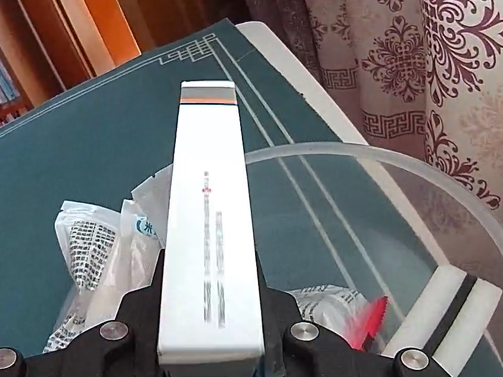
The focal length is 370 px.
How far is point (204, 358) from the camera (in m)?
0.067
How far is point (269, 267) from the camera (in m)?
0.196
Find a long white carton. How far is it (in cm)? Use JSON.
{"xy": [210, 321], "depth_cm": 7.1}
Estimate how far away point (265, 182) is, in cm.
21.6
